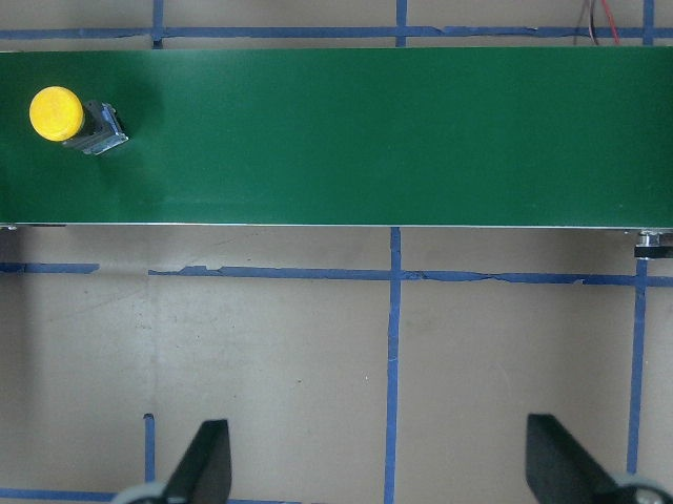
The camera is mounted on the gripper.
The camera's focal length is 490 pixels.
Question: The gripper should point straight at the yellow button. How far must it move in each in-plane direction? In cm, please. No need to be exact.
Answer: 22 cm left; 14 cm up

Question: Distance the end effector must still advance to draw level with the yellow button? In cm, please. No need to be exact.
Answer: About 21 cm

